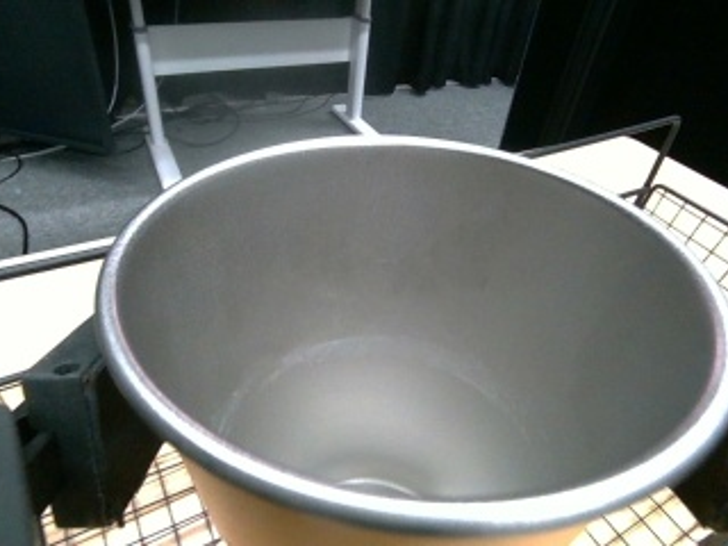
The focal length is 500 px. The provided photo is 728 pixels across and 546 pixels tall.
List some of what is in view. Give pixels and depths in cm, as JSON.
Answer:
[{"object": "cup", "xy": [410, 342], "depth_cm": 12.1}]

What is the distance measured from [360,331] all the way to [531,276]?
43mm

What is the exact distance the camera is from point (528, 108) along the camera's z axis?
1.49 metres

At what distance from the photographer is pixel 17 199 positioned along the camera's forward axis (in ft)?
4.42

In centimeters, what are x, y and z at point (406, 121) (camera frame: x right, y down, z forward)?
(16.4, -60.0, 197.2)

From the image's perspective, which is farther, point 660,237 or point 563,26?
point 563,26

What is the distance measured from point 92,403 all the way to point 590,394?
0.08 m

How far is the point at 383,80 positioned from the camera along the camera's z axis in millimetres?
2179

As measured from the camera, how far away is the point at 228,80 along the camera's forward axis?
1930 mm

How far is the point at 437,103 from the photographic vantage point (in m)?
2.15

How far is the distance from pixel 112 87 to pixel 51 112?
382 mm

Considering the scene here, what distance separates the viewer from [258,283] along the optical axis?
9.5cm

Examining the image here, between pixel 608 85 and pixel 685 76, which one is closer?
pixel 685 76

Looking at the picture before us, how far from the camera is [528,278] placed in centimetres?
9.6

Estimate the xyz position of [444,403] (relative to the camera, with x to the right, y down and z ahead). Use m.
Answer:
(0.020, 0.033, 0.124)

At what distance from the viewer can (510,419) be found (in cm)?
10.5

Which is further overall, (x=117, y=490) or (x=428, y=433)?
(x=428, y=433)

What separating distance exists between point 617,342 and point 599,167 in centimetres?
45.4
